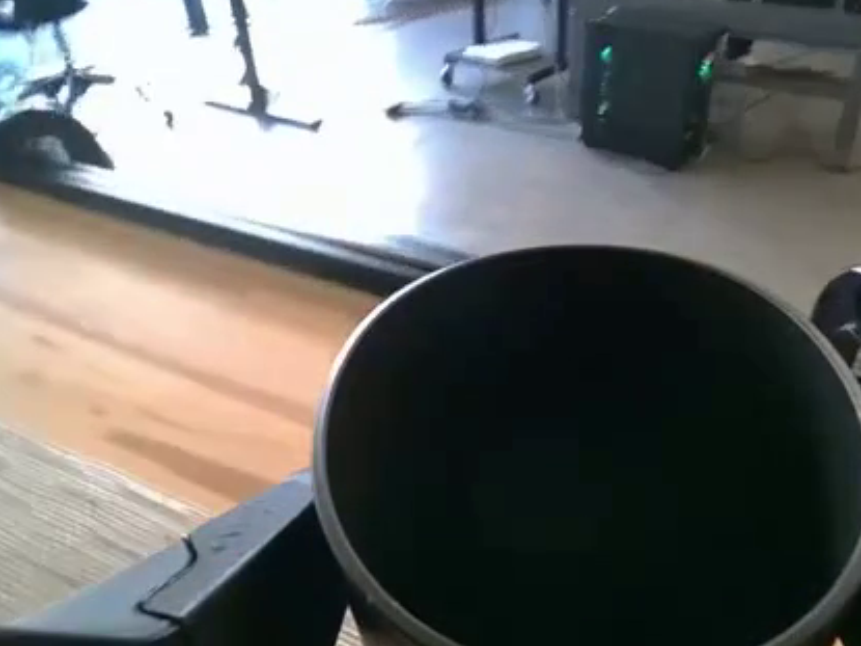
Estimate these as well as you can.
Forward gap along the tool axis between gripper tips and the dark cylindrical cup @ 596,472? 0.020 m
